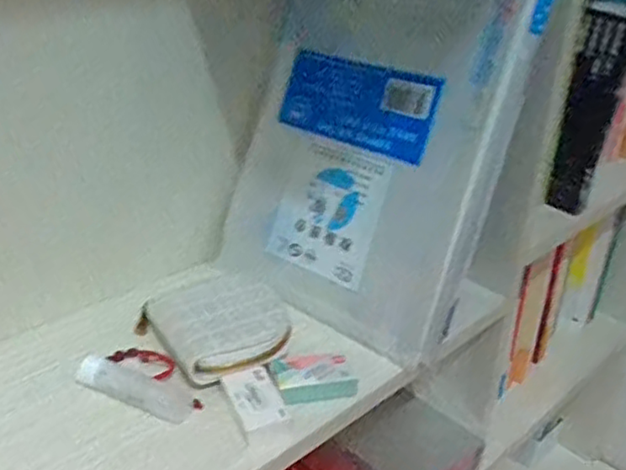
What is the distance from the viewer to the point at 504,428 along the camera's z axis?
104.4cm

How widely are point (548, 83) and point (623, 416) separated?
69.0cm

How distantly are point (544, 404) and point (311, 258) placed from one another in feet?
2.137

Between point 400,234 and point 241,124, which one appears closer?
point 400,234

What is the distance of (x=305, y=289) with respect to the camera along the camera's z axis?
1.763 feet

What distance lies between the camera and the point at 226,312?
47.5cm

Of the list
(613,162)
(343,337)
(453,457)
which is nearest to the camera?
(343,337)

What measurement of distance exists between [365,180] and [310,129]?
0.068 m

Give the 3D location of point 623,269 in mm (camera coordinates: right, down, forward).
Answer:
(393, 44, 838)

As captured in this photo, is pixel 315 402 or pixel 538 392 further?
pixel 538 392

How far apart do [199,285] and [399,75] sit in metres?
0.220

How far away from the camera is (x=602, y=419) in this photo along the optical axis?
1.007 metres

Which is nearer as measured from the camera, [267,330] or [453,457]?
[267,330]

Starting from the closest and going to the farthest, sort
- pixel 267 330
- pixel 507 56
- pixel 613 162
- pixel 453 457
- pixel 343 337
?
pixel 507 56 < pixel 267 330 < pixel 343 337 < pixel 453 457 < pixel 613 162

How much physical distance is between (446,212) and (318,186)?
0.119m

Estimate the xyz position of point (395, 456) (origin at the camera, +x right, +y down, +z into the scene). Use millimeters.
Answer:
(76, 204, 611)

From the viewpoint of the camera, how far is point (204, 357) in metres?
0.439

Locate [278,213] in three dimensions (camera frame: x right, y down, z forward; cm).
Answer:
(-2.8, -1.8, 55.4)

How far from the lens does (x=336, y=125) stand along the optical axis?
1.715 ft

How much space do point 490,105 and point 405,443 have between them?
34.7 centimetres

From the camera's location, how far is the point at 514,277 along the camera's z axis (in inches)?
26.02

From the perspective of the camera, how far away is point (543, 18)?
416mm

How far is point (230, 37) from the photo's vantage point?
537 mm
